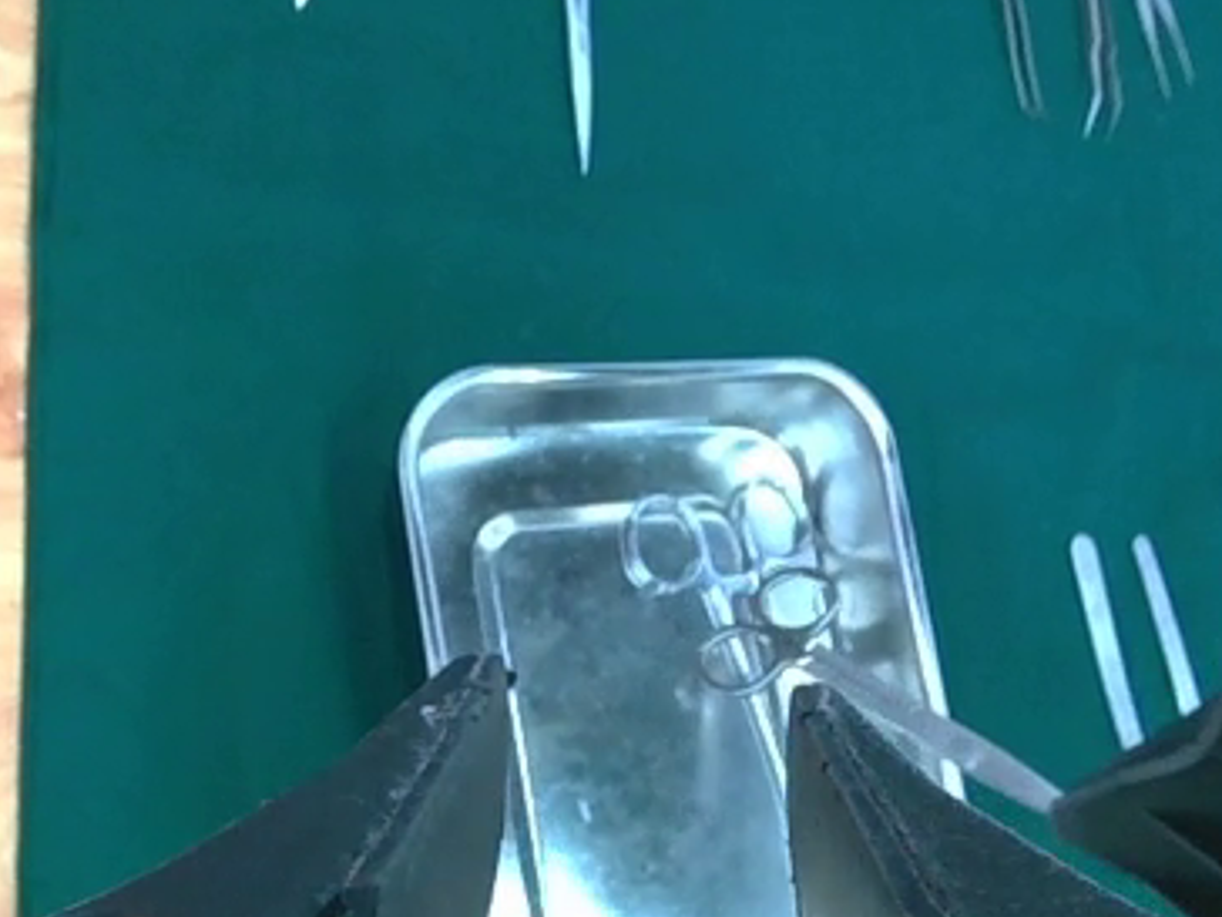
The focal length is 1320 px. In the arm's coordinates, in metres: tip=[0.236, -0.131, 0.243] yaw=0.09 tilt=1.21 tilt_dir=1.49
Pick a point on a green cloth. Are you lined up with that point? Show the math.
Green cloth: at (327, 209)
Where the gripper would land if it went straight down: (281, 831)
Gap right in the image ≈ -0.008 m, after correcting for the viewing angle (in raw pixels, the point is right of the landing spot)
Gap up in the image ≈ 0.182 m
Image right, in the arm's axes = (cos(yaw), sin(yaw)) = (cos(0.09), sin(0.09)) = (0.996, 0.090)
Image up, in the arm's axes = (-sin(yaw), cos(yaw)) = (-0.090, 0.996)
Move = gap right × image right + gap up × image up = -0.008 × (0.996, 0.090) + 0.182 × (-0.090, 0.996) = (-0.024, 0.181) m
Goal = tip + move = (0.236, -0.131) + (-0.024, 0.181) = (0.212, 0.050) m
Length of the move = √((-0.024)² + 0.181²) = 0.183 m
Lined up (within 0.02 m)? 0.183 ≥ 0.02, so no
